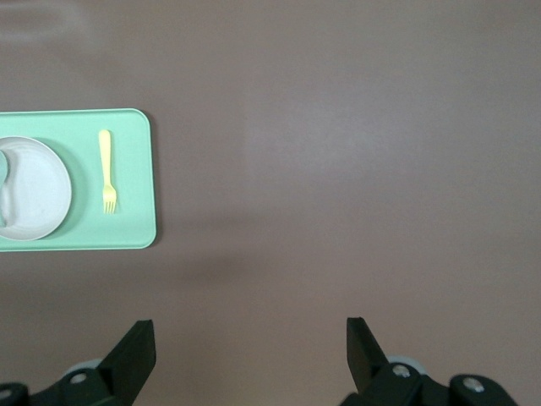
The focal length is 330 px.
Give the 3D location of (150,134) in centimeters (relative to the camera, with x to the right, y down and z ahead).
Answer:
(-23.0, -13.3, 61.6)

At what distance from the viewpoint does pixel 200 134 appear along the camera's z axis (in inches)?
24.17

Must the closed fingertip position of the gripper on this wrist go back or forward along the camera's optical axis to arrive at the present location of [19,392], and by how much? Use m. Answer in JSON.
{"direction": "back", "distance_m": 0.067}

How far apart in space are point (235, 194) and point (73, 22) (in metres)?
0.435

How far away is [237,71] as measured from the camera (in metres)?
0.601

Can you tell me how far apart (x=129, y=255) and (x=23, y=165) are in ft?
0.865

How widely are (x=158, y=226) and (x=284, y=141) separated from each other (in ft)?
0.956

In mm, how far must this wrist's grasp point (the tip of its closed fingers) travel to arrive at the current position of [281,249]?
470

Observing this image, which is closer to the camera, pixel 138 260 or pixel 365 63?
pixel 365 63

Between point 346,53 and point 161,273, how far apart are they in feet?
1.782

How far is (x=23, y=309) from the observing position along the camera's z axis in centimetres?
65.5

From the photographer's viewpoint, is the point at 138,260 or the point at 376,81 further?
the point at 138,260

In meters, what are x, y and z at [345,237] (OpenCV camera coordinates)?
(0.139, 0.063, 0.627)

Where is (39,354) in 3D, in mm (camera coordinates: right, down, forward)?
(-478, 308, 664)

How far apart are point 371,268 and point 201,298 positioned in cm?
33.7

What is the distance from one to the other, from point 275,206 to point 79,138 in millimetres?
397

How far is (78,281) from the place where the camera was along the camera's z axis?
647 millimetres

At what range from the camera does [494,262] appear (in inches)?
24.63

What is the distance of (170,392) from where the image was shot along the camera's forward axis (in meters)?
0.666

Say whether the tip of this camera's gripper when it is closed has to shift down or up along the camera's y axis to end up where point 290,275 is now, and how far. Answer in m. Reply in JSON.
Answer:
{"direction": "down", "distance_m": 0.078}

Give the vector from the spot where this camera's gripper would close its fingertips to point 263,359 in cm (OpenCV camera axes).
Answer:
(-0.8, 25.3, 49.1)

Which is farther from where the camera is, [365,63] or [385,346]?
[385,346]

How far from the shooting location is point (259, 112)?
60.8 cm

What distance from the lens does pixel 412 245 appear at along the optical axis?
626 millimetres

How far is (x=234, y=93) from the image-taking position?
0.605m
